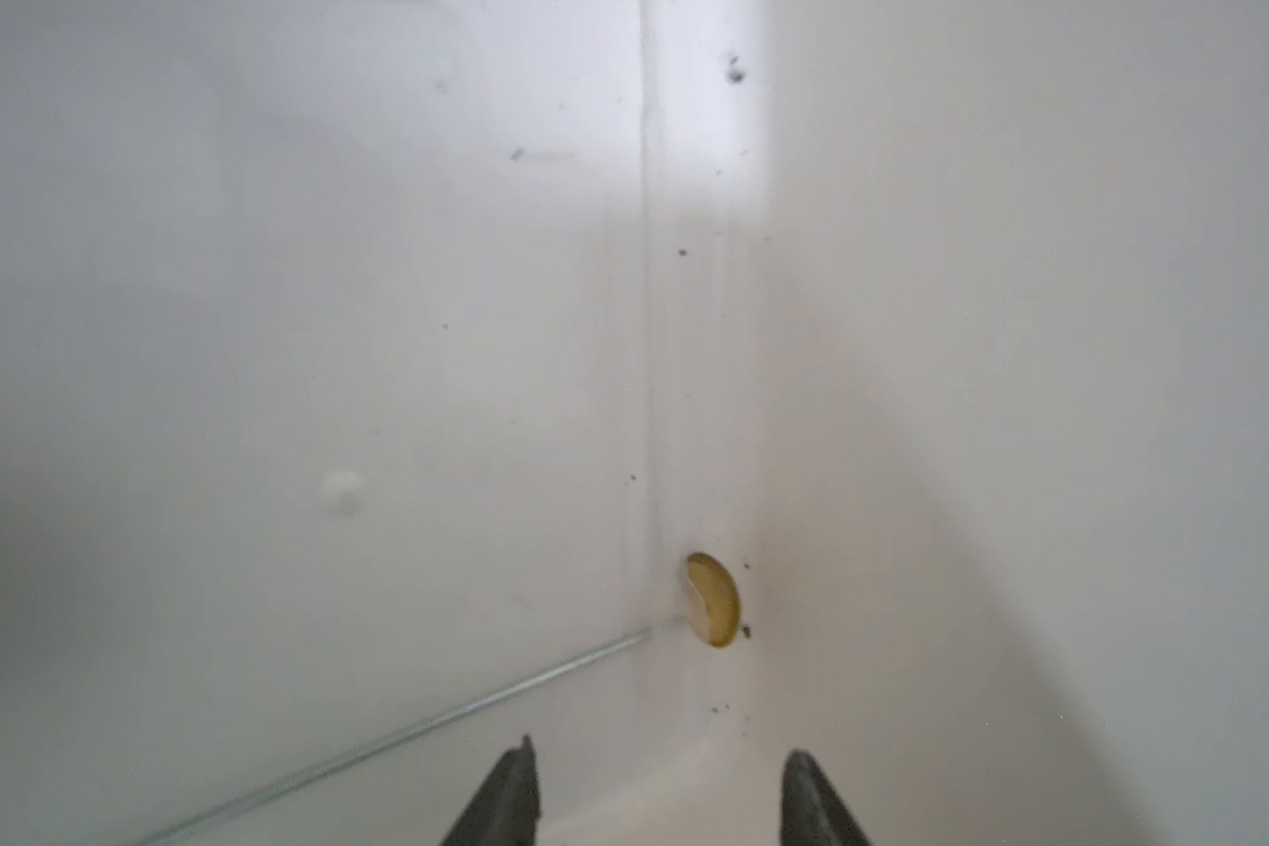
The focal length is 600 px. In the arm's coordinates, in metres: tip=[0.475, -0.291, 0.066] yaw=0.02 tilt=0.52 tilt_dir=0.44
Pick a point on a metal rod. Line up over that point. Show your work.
Metal rod: at (404, 738)
Where the gripper would land: (563, 649)
Gap right in the picture ≈ -0.033 m
Gap up in the picture ≈ -0.008 m
Picture right, in the arm's axes = (cos(yaw), sin(yaw)) = (cos(0.02), sin(0.02)) = (1.000, 0.020)
Picture up, in the arm's axes = (-sin(yaw), cos(yaw)) = (-0.020, 1.000)
Move = gap right × picture right + gap up × picture up = -0.033 × (1.000, 0.020) + (-0.008) × (-0.020, 1.000) = (-0.033, -0.009) m
Goal = tip + move = (0.475, -0.291) + (-0.033, -0.009) = (0.442, -0.300) m
Distance to move = √((-0.033)² + (-0.009)²) = 0.034 m
Lined up to begin with (within 0.02 m)? 0.034 ≥ 0.02, so no
